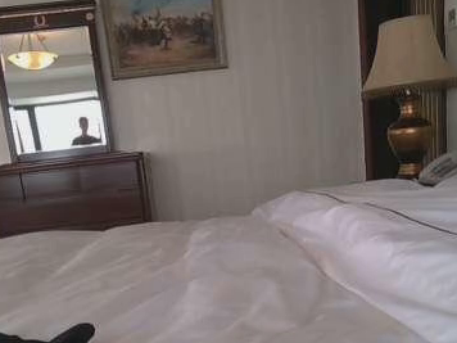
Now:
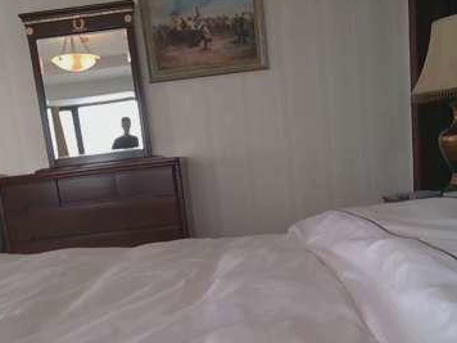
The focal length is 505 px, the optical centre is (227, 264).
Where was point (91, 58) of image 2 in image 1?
[49, 57]
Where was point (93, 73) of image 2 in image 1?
[50, 72]
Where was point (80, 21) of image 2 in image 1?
[41, 17]
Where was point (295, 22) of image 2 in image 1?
[253, 23]
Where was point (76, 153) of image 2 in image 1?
[34, 151]
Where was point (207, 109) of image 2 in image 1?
[168, 106]
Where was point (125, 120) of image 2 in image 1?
[82, 120]
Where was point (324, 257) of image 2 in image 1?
[286, 229]
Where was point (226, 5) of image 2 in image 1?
[186, 6]
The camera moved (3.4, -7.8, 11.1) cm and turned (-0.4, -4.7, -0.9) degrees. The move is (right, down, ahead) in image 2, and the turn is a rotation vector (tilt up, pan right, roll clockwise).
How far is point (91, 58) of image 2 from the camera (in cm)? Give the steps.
Same point in image 1: (49, 57)
Lens distortion: small
Corrected for the turn = (49, 57) rotated by (0.4, 4.7, 0.9) degrees = (97, 56)
Shift in x = 97 - 91 = 6 px, too small to triangulate
Estimated depth ~ 330.9 cm
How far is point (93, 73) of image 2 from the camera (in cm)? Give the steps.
Same point in image 1: (50, 72)
Lens distortion: small
Corrected for the turn = (50, 72) rotated by (0.4, 4.7, 0.9) degrees = (98, 70)
Shift in x = 98 - 93 = 5 px, too small to triangulate
Estimated depth ~ 333.5 cm
